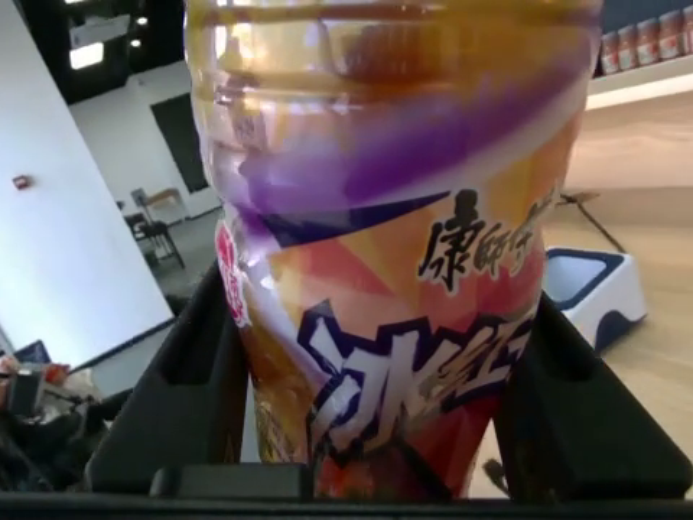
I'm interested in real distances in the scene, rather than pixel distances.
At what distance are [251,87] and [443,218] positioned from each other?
3.0cm

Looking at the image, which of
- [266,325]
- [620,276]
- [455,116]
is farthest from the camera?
[620,276]

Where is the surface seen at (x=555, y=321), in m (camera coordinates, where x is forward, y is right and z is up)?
(0.095, 0.041, -0.012)

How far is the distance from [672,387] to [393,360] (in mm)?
390

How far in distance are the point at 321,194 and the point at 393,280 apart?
16mm

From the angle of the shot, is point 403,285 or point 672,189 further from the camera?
point 672,189

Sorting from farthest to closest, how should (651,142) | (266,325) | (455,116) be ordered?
(651,142) → (266,325) → (455,116)

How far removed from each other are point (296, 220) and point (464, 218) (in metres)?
0.023

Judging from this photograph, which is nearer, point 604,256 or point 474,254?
point 474,254

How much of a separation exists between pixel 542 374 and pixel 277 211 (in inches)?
2.09

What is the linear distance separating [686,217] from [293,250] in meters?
0.706

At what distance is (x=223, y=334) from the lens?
0.090m

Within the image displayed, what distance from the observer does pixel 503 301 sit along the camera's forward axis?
7.5 cm

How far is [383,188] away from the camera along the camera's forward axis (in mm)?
61

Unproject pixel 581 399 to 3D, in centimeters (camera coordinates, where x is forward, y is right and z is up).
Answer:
(7.7, 3.8, -2.2)

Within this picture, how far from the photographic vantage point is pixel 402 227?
6.4 cm

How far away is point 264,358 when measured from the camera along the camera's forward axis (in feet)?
0.272

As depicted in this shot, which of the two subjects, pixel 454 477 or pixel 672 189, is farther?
pixel 672 189

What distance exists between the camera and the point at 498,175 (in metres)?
0.063

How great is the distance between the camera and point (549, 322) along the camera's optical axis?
0.312 ft

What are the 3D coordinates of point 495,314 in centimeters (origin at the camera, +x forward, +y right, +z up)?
(7.6, 2.4, -0.9)

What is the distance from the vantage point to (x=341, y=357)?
7.5cm

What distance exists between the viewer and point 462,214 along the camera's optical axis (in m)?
0.065
